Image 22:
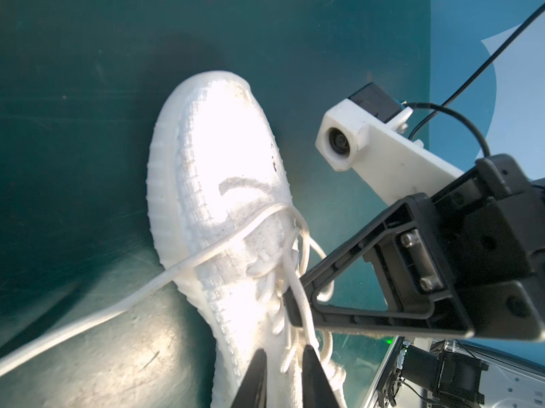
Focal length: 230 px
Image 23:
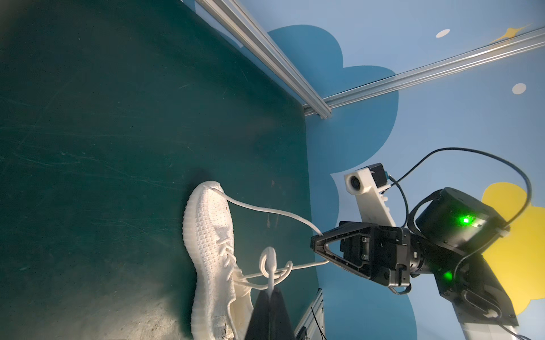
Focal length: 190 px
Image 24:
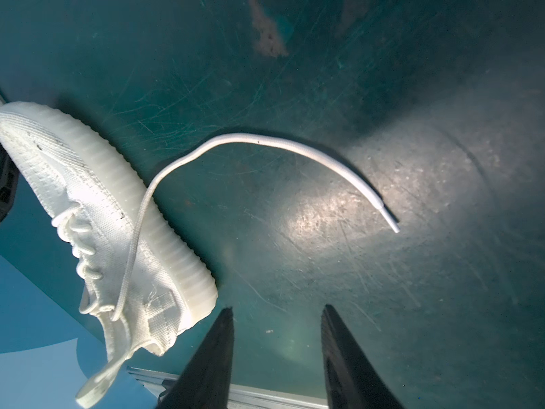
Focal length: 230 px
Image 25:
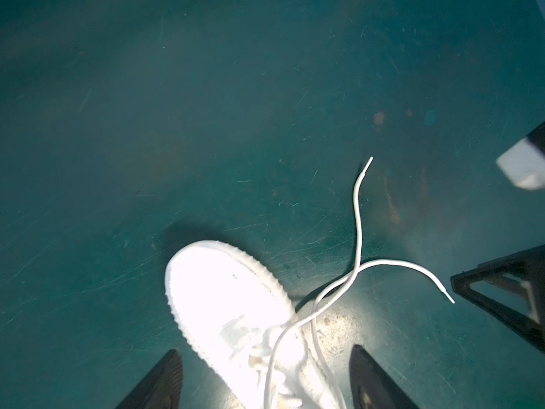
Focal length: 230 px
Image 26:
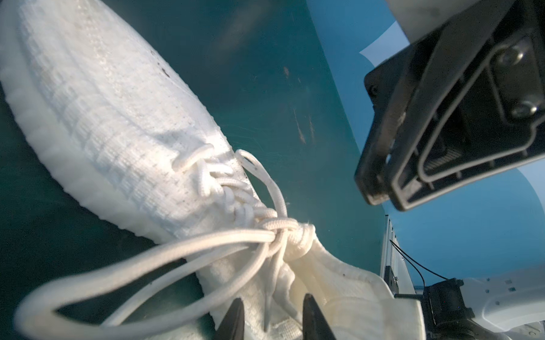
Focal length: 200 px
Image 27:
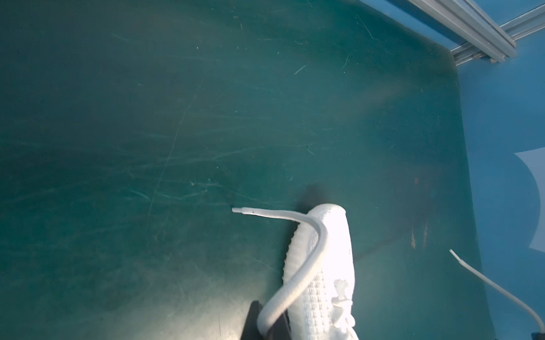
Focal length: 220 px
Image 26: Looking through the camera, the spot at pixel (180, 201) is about ten centimetres away.
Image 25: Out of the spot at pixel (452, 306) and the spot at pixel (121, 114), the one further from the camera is the spot at pixel (452, 306).
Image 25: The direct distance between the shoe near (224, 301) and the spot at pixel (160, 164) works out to thirteen centimetres.
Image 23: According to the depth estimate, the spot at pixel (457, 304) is twenty-five centimetres from the camera.
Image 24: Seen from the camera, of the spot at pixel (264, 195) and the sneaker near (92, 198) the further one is the sneaker near (92, 198).
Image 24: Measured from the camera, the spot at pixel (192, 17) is eleven centimetres away.
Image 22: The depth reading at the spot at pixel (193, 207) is eleven centimetres.
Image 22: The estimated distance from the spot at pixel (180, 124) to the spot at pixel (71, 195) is five centimetres.
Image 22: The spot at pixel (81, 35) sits eleven centimetres from the camera.
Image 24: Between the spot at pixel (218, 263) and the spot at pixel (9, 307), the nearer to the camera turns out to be the spot at pixel (218, 263).
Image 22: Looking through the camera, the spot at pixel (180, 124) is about eleven centimetres away.
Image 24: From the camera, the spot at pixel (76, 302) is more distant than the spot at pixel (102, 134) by thirty-three centimetres.
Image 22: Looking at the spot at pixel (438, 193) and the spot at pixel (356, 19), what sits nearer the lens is the spot at pixel (438, 193).
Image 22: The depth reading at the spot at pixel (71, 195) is ten centimetres.
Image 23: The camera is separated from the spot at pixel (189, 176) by thirty centimetres.
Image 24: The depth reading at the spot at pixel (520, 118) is nine centimetres.
